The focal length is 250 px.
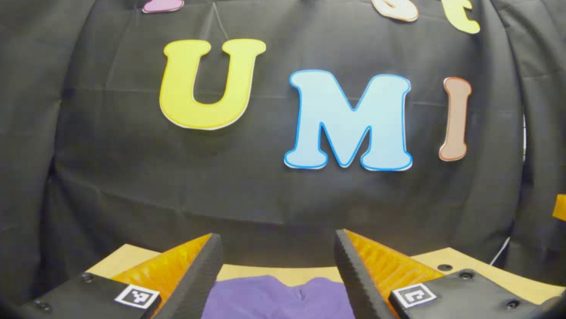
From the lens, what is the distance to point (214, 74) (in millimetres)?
742

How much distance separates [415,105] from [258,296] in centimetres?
80.2

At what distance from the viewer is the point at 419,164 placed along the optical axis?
0.729 meters

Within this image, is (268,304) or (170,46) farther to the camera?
(170,46)

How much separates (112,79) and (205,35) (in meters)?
0.418

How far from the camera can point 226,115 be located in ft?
2.389

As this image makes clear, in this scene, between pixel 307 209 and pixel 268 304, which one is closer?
pixel 268 304

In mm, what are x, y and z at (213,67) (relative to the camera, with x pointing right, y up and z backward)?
(-237, 344, -743)

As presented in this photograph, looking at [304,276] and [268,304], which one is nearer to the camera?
[268,304]

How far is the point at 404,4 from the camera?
0.692 meters

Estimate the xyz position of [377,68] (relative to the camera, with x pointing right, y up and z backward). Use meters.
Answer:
(0.316, 0.329, -0.709)

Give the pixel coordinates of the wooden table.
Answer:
(462, 263)

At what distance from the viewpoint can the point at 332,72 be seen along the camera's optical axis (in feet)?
2.349

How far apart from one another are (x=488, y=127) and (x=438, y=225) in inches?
18.91

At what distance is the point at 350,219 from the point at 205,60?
30.18 inches

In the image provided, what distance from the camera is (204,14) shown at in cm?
75.1

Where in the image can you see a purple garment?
(278, 317)

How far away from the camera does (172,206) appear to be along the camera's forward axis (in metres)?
0.729

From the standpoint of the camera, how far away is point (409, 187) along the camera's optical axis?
0.735 meters
